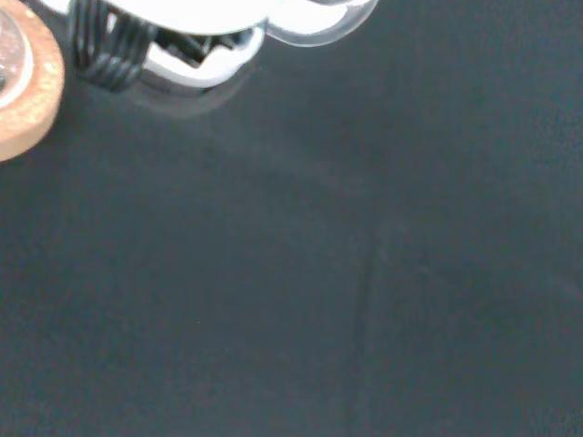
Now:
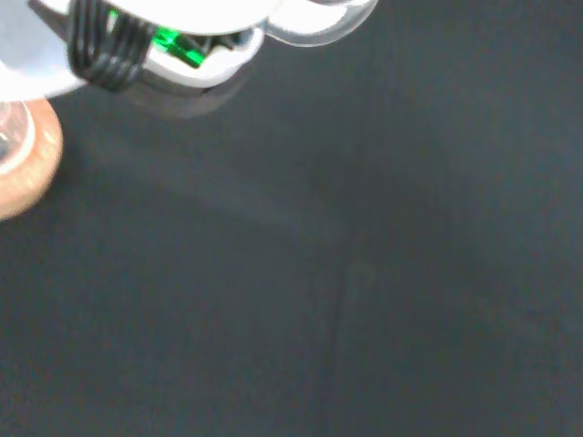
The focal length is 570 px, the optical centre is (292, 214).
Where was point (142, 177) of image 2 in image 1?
[154, 114]
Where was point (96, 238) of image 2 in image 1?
[107, 180]
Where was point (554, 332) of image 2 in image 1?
out of view
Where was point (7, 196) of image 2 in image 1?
[5, 133]
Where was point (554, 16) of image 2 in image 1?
out of view
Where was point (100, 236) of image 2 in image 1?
[111, 178]
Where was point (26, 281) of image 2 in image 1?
[32, 227]
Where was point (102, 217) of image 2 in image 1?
[112, 158]
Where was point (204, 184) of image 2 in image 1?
[221, 123]
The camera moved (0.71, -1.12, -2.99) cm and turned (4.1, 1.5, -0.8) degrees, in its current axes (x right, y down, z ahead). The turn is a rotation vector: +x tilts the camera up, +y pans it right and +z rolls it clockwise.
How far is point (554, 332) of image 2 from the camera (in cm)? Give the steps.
Same point in image 1: out of view, so can't triangulate
Depth by eye ~ 49.6 cm
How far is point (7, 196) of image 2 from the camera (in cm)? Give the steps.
Same point in image 1: (5, 133)
Lens distortion: small
Without the rotation = (5, 133) rotated by (-4.1, -1.5, 0.8) degrees = (-11, 169)
Parallax in y = 169 - 196 = -27 px
Pixels from centre = 169 - 214 = -45 px
Depth = (focal length * move down - pixels from centre * move ahead) / parallax = (570 * (-1.12) - (-45) * (-2.99)) / (-27) = (-638.4 - 134.55) / (-27) = -772.95 / (-27) = 28.6 cm
